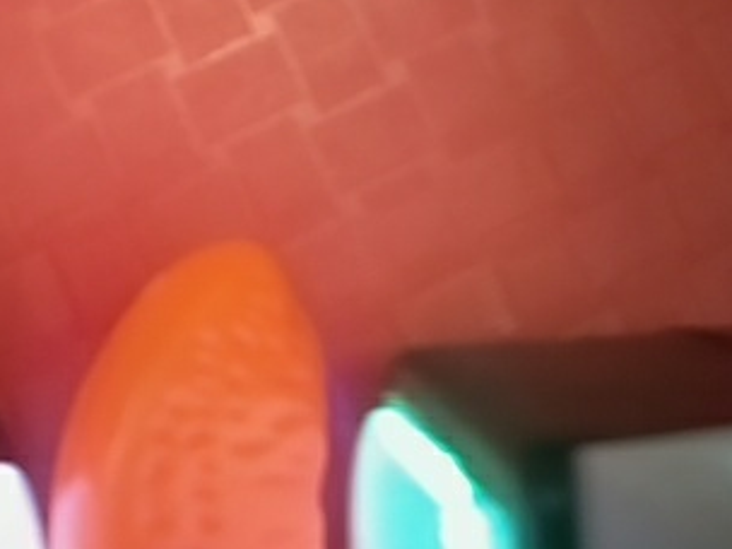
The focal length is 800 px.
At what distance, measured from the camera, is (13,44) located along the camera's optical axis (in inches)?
2.37

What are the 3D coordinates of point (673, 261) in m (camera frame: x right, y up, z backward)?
(0.027, 0.001, -0.075)

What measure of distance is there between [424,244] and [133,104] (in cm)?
2.7

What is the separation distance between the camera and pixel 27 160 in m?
0.061

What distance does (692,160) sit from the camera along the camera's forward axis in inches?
2.95

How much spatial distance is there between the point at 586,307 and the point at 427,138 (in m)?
0.020

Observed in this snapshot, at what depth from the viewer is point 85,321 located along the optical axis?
0.207ft

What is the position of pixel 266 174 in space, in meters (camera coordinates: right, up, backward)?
(-0.008, 0.008, -0.066)

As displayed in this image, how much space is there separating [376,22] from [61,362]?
3.9 centimetres

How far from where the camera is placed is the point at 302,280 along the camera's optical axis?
0.220 feet

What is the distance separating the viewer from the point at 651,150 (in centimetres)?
7.4

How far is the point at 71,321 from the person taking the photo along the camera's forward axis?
0.063m

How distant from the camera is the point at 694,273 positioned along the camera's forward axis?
7.5 centimetres

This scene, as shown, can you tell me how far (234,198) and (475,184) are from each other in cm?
2.1

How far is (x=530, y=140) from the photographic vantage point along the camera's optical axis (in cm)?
7.1

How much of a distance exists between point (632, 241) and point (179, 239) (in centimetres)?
3.9

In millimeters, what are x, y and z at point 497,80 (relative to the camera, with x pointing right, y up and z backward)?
(11, 17, -70)
